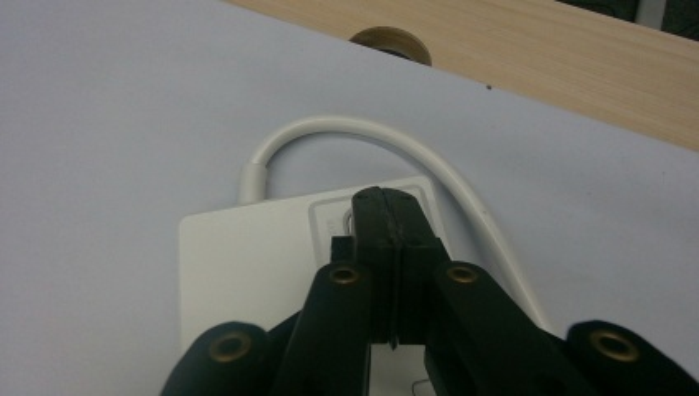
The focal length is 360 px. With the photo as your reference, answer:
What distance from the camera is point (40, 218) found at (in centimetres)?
13.9

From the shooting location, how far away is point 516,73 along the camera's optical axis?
0.640ft

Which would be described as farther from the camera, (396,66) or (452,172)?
(396,66)

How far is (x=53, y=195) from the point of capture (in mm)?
143

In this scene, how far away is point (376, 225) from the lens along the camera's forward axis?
0.083 metres

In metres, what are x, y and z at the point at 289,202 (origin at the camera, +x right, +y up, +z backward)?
(-0.020, -0.002, -0.118)

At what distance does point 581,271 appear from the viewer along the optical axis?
0.446 feet

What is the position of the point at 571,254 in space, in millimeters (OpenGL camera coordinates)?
(86, -22, -138)

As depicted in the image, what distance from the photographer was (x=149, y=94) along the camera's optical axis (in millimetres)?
161

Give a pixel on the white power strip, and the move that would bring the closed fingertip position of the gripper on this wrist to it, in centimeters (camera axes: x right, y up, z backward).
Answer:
(248,248), offset (-4.0, -0.9, 0.0)

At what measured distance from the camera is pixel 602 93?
0.191 m

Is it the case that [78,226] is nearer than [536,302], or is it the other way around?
[536,302]

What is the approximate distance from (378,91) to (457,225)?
0.070 meters

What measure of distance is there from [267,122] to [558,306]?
0.136m

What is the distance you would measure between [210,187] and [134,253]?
3.7cm

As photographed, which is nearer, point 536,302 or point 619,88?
point 536,302

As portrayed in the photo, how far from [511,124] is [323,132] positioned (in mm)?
83

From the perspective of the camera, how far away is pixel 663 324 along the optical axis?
0.129 metres
